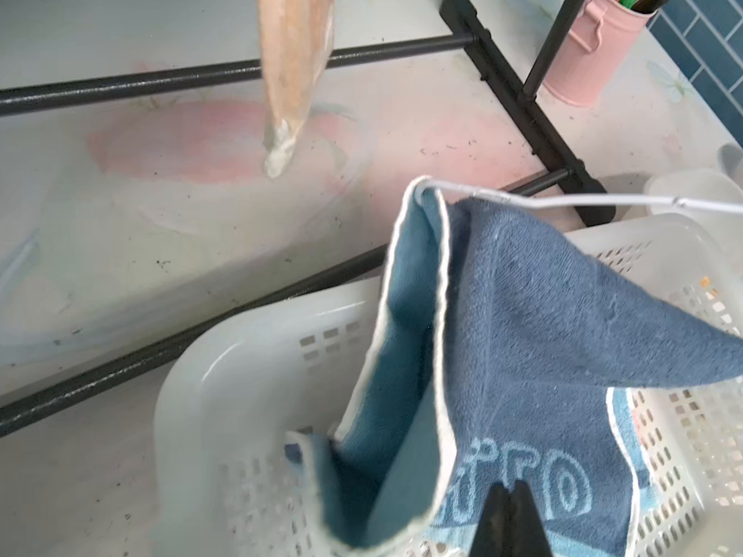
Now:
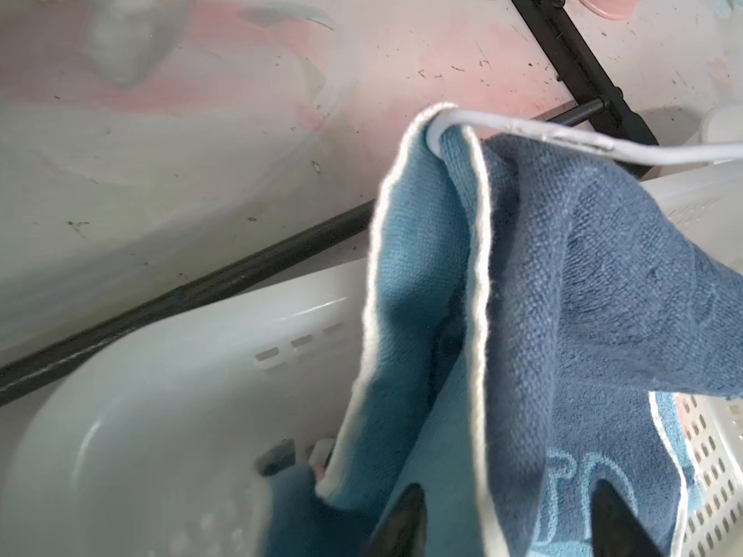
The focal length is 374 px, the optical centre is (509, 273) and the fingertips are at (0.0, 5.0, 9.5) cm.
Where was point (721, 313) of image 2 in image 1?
[623, 315]
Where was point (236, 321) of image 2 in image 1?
[288, 314]
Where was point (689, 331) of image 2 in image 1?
[598, 324]
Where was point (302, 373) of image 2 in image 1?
[327, 360]
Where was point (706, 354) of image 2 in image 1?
[616, 346]
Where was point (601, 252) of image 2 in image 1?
[530, 268]
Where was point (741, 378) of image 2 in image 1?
[647, 367]
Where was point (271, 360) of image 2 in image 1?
[309, 346]
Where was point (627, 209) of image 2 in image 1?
[543, 241]
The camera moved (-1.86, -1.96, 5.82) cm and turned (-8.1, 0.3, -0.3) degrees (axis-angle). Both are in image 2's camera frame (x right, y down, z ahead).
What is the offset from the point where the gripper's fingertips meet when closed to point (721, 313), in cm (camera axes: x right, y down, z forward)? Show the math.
In image 1: (623, 315)
Lens distortion: small
With the camera's turn undone = (623, 315) rotated by (8.1, -0.3, 0.3) degrees = (620, 263)
Parallax in x = 620 - 721 = -101 px
Pixels from centre = 620 - 509 = 111 px
Depth = (focal length * move right - pixels from centre * move ahead) / parallax = (374 * (-1.86) - 111 * 5.82) / (-101) = (-695.64 - 646.02) / (-101) = -1341.66 / (-101) = 13.3 cm
Right of the camera = (x - centre x) * depth / focal length = (721 - 509) * 13.3 / 374 = 7.5 cm
Down from the camera = (y - centre y) * depth / focal length = (313 - 273) * 13.3 / 374 = 1.4 cm
Offset = (right, down, depth) - fingertips = (7.5, 1.4, 13.3) - (0.0, 5.0, 9.5) = (7.5, -3.6, 3.8) cm
Between the fingers? no
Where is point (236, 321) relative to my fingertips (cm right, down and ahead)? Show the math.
In image 1: (288, 314)
Lens distortion: small
With the camera's turn undone = (288, 314) rotated by (8.1, -0.3, 0.3) degrees = (286, 260)
Parallax in y = 260 - 321 = -61 px
Pixels from centre = 260 - 273 = -13 px
Depth = (focal length * move down - pixels from centre * move ahead) / parallax = (374 * (-1.96) - (-13) * 5.82) / (-61) = (-733.04 - (-75.66)) / (-61) = -657.38 / (-61) = 10.8 cm
Right of the camera = (x - centre x) * depth / focal length = (236 - 509) * 10.8 / 374 = -7.9 cm
Down from the camera = (y - centre y) * depth / focal length = (321 - 273) * 10.8 / 374 = 1.4 cm
Offset = (right, down, depth) - fingertips = (-7.9, 1.4, 10.8) - (0.0, 5.0, 9.5) = (-7.9, -3.6, 1.3) cm
Between the fingers? no
